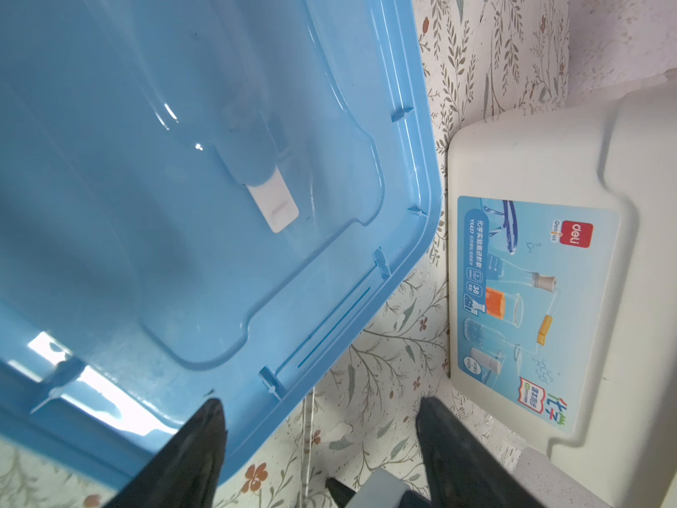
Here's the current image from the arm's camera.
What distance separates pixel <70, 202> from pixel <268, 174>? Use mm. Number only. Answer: 76
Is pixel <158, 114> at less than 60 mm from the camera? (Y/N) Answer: N
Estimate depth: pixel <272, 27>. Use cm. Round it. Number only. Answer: 13
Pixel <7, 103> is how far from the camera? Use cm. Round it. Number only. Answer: 8
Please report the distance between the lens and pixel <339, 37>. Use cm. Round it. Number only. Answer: 15
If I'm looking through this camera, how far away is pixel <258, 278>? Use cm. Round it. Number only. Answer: 15
